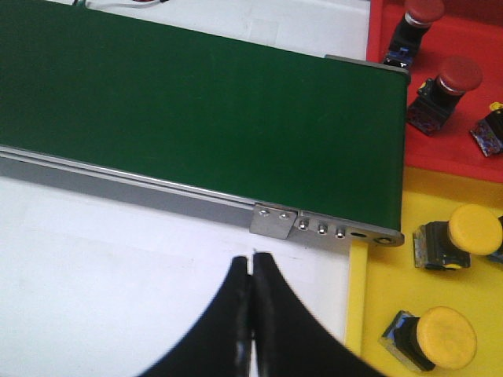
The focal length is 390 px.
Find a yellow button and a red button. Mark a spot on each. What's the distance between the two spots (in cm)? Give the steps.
Yellow button: pixel (446, 334), depth ≈ 25.0 cm
Red button: pixel (418, 12), depth ≈ 37.3 cm
Difference across the image ≈ 26.1 cm
Depth difference = 37.3 - 25.0 = 12.3 cm
Distance = √(difference across the image² + depth difference²) = √(26.1² + 12.3²) = 28.9 cm
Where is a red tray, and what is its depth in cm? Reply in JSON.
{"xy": [468, 31], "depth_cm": 47.1}
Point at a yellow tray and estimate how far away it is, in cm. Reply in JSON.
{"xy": [398, 286], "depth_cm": 33.7}
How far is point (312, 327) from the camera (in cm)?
7.5
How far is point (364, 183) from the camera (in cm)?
30.0
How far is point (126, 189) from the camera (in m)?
0.360
